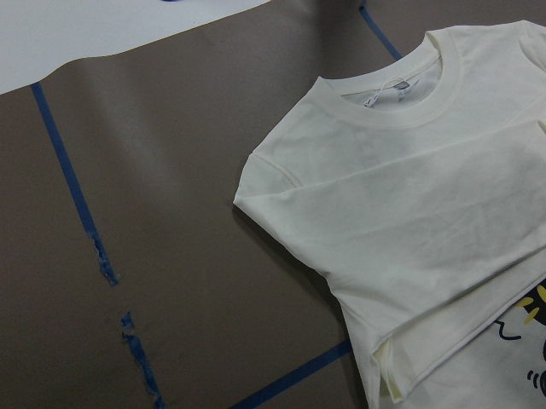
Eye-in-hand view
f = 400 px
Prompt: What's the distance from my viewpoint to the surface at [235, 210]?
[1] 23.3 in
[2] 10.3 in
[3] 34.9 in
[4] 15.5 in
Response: [4] 15.5 in

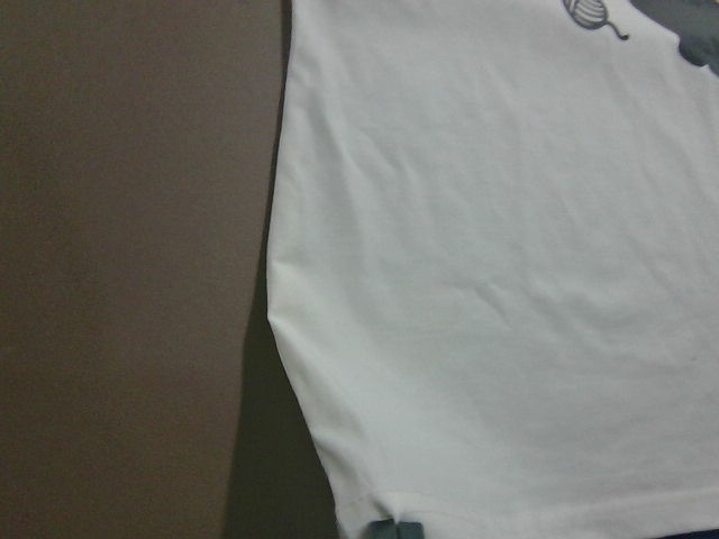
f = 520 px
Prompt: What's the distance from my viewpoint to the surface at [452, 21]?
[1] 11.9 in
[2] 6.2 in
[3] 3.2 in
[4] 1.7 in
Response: [1] 11.9 in

